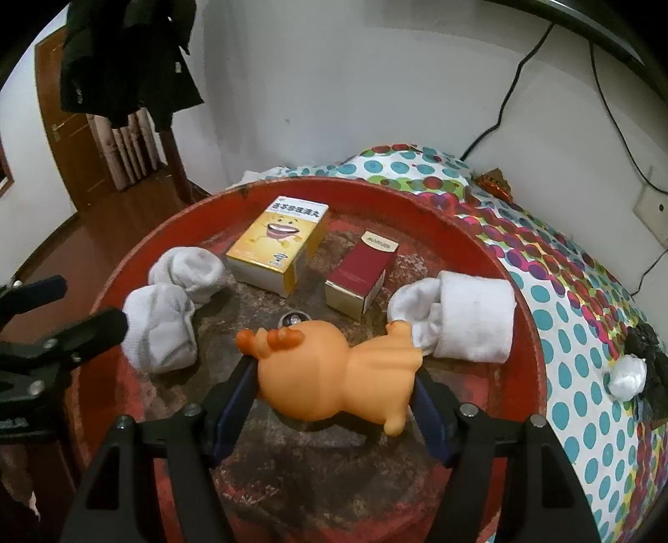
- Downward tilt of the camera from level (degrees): 48°
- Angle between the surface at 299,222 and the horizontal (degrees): 1°
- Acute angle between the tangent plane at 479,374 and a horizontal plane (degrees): 0°
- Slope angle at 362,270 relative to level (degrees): 1°
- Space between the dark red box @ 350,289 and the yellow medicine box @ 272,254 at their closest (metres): 0.026 metres
